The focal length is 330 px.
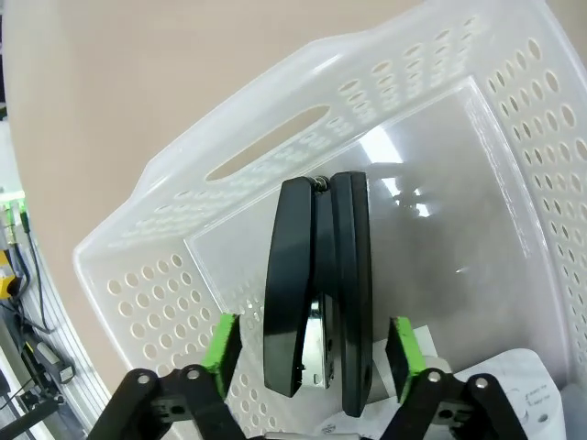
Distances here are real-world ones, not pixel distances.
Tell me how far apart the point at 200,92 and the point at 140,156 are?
2.47 inches

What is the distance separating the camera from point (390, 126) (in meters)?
0.152

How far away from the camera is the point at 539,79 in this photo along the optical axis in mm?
81

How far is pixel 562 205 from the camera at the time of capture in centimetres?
10.4

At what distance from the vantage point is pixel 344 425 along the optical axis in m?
0.171

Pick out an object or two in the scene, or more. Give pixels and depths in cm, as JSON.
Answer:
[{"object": "black stapler", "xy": [317, 293], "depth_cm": 14.9}]

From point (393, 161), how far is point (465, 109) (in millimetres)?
46

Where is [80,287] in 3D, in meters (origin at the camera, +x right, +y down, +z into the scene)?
(-0.193, 0.053, 0.252)

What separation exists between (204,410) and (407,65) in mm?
128

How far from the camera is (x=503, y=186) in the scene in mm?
139

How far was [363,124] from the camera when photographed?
14.6cm

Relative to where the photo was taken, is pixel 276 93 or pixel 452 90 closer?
pixel 276 93

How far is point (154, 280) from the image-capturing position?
167mm

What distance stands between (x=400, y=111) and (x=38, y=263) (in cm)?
64.5

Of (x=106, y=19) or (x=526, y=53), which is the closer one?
(x=526, y=53)

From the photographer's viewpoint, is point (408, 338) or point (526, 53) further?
point (408, 338)

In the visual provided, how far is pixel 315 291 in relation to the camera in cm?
14.9

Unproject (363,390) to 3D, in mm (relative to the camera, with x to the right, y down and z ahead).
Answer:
(36, 82, 152)
